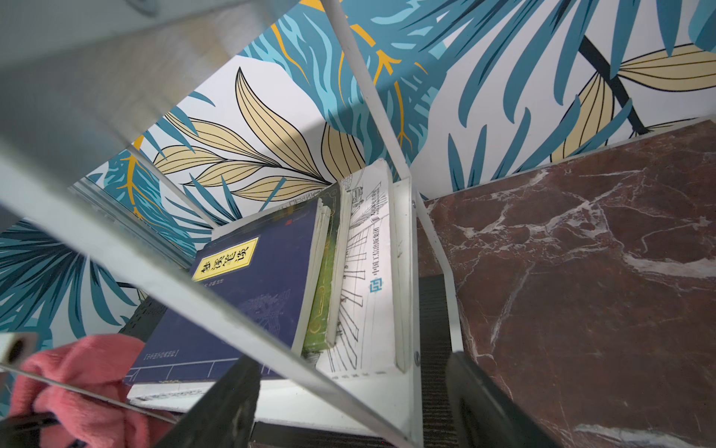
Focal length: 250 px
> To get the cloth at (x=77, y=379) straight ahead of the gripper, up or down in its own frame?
down
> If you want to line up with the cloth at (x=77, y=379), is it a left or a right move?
left
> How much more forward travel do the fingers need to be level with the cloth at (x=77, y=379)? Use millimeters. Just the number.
88
